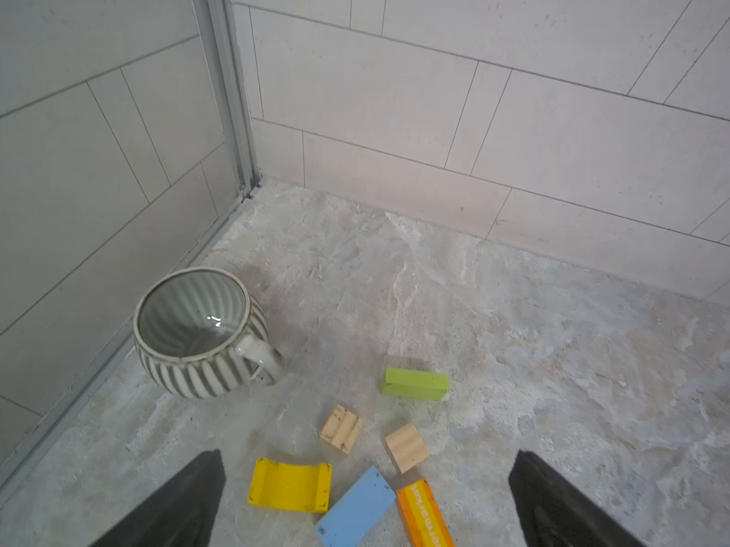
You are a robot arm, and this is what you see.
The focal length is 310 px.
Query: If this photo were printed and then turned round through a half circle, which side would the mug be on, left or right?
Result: Right.
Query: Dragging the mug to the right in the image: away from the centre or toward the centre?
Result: Toward the centre.
